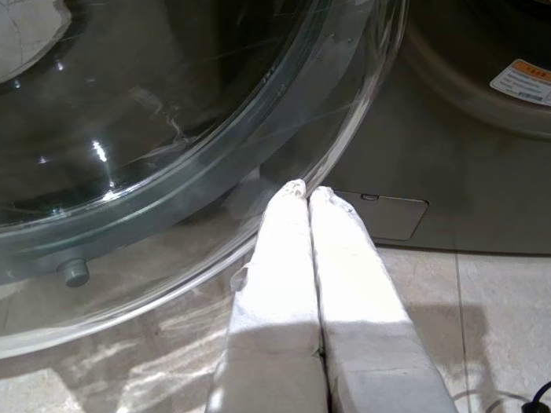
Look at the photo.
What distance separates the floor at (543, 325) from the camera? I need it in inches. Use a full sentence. The depth of the floor at (543, 325) is 29.8 inches.
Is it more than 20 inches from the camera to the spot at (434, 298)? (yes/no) yes
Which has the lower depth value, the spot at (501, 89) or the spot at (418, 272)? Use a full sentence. Between the spot at (418, 272) and the spot at (501, 89), the nearer to the camera turns out to be the spot at (501, 89).
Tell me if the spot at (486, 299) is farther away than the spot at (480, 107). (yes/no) yes
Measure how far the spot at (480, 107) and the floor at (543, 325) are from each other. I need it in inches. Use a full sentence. The distance of the spot at (480, 107) from the floor at (543, 325) is about 15.4 inches.
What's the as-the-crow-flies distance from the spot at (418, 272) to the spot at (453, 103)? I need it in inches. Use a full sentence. The estimated distance from the spot at (453, 103) to the spot at (418, 272) is 13.0 inches.
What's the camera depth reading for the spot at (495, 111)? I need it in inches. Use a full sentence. The spot at (495, 111) sits 22.1 inches from the camera.
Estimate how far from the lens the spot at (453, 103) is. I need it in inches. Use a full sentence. The distance between the lens and the spot at (453, 103) is 21.5 inches.
